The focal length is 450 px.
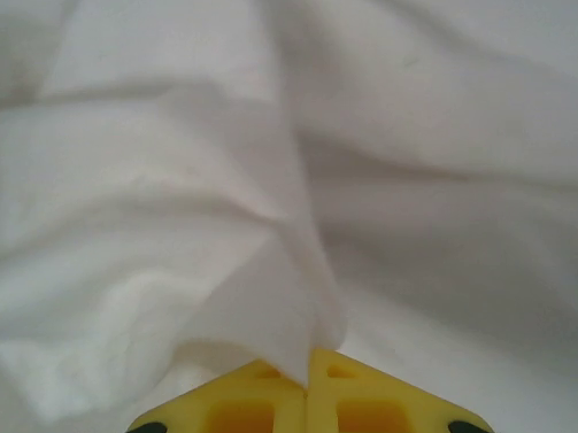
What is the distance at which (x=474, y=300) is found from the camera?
0.484ft

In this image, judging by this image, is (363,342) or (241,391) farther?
(363,342)

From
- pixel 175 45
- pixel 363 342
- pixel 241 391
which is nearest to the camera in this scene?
pixel 241 391

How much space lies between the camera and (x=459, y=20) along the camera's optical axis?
14.5cm

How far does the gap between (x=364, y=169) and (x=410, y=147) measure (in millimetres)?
17

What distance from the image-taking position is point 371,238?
0.156 m

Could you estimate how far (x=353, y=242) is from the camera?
0.516 feet

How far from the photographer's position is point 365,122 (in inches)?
6.07

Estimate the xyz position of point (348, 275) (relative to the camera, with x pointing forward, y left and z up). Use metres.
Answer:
(0.158, -0.021, -0.020)

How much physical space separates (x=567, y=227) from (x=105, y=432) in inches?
7.38

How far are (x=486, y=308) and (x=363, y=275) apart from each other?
0.041 m

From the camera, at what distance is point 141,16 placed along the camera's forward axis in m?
0.138

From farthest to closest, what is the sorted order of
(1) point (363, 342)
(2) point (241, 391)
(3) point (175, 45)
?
(1) point (363, 342)
(3) point (175, 45)
(2) point (241, 391)

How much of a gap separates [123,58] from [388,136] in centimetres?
8.9

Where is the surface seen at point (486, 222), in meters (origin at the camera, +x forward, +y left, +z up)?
(0.145, -0.064, -0.002)

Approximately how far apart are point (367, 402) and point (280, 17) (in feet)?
0.429

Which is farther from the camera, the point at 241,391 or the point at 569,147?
the point at 569,147

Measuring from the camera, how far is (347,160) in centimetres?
15.6

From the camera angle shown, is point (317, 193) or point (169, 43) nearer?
point (169, 43)

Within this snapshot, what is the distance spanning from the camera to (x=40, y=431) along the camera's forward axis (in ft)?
0.639

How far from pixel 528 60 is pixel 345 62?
5.9 centimetres

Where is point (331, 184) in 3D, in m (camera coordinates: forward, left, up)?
(0.158, -0.015, 0.011)

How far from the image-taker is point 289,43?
6.17 inches
